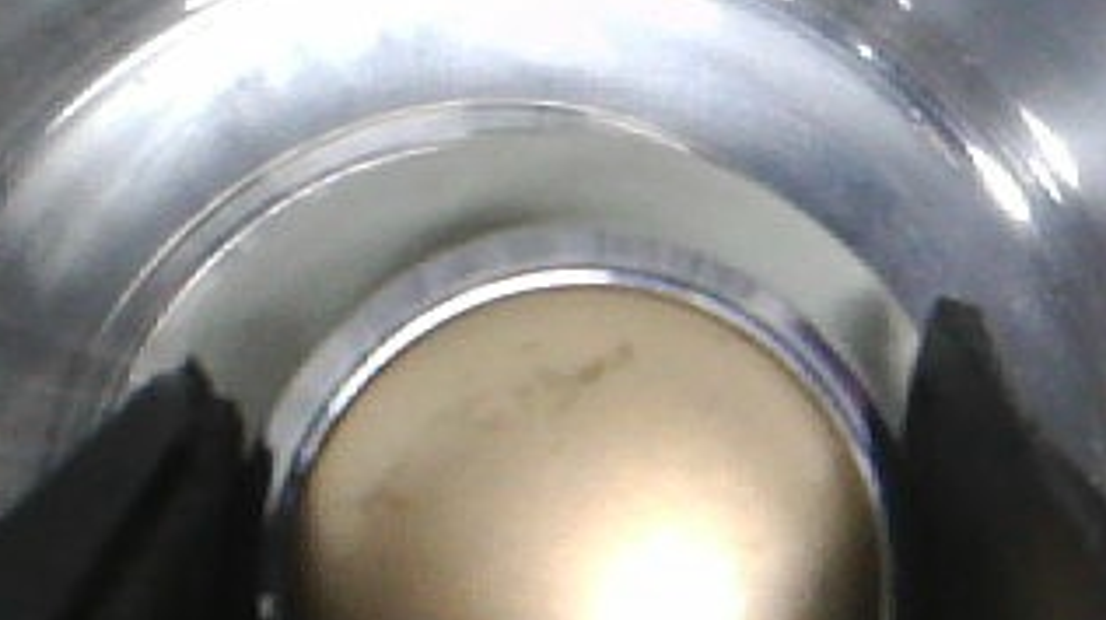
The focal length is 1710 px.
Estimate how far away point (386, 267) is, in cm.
12.5
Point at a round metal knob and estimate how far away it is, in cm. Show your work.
Location: (582, 597)
Edges: (263, 566), (895, 606)
Size in pixels = √((895 − 263)² + (606 − 566)²) = 633 px
Real size ≈ 4.0 cm
Depth = focal length × real size ÷ size in pixels = 1710 × 4.0 ÷ 633 = 10.8 cm
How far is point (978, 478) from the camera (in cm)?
10.7
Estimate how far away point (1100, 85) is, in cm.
21.1
